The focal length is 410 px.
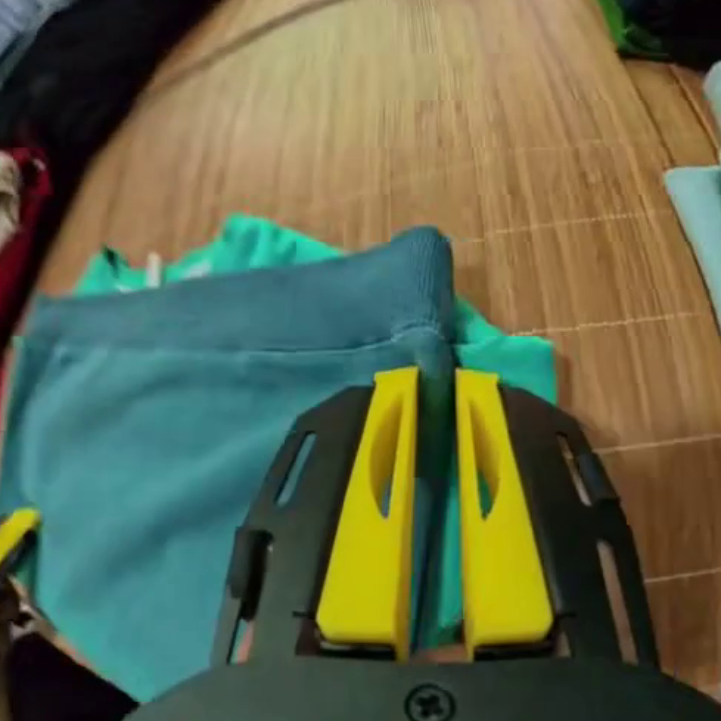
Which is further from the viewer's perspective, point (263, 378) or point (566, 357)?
point (263, 378)

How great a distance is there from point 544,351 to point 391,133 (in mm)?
257

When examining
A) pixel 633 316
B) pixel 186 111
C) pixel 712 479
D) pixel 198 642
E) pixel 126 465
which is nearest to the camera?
pixel 712 479

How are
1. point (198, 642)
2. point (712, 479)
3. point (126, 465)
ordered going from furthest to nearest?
1. point (126, 465)
2. point (198, 642)
3. point (712, 479)

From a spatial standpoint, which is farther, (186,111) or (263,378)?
(186,111)

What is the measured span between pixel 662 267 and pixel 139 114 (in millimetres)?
819

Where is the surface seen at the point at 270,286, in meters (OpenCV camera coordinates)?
(-0.071, -0.057, 0.319)

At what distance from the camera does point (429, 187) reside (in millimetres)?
305

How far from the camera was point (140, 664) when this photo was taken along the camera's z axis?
0.294 metres

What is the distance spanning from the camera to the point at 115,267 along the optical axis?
47.6 cm

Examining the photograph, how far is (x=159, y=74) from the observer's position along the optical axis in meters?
0.637

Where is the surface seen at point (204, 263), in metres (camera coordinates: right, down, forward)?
(-0.152, -0.093, 0.381)

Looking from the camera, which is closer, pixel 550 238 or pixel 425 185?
pixel 550 238

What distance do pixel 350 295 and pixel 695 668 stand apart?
1.059 feet

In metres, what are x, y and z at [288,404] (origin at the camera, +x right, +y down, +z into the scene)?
(-0.050, 0.030, 0.282)

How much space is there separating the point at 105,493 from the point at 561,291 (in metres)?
0.433

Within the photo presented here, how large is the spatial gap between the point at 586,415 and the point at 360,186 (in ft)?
0.839

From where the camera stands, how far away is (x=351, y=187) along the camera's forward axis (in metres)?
0.340

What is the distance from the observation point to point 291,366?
282 millimetres

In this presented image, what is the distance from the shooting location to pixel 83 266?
1.844ft

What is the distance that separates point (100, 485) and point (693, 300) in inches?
20.61

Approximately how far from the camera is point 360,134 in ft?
1.160

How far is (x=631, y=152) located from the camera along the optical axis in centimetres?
23.8
